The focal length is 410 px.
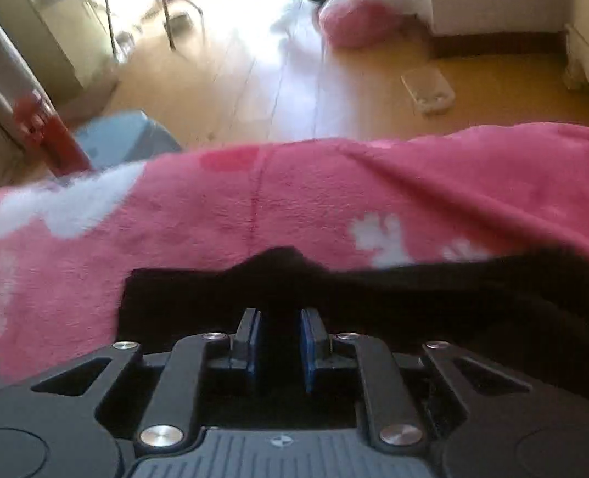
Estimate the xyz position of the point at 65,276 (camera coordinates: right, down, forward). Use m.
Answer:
(-0.151, 0.026, 0.242)

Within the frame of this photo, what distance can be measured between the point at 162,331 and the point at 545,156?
22.2cm

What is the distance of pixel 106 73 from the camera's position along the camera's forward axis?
164.3 centimetres

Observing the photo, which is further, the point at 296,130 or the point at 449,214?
the point at 296,130

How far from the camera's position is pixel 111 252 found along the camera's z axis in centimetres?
24.1

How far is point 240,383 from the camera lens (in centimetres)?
9.2

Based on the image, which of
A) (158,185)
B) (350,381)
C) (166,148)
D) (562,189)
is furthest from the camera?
(166,148)

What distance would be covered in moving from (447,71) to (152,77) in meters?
1.11

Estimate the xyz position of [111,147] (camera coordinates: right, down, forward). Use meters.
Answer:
(-0.365, -0.180, 0.747)

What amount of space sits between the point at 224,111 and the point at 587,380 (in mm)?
1182

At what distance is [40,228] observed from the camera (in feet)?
0.92

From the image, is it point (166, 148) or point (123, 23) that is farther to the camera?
point (123, 23)

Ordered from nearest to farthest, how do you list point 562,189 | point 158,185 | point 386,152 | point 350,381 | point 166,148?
point 350,381
point 562,189
point 386,152
point 158,185
point 166,148

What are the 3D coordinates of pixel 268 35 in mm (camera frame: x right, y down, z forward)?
(-95, -756, 1396)

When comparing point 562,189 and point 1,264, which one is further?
point 1,264

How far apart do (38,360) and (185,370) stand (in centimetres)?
19.2

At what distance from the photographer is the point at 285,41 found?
4.374 feet

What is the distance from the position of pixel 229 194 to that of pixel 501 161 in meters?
0.16

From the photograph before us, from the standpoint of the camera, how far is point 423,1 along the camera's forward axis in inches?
39.00

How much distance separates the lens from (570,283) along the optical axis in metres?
0.14

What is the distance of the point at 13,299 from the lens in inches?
9.60

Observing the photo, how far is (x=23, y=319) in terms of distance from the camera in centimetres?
23.1
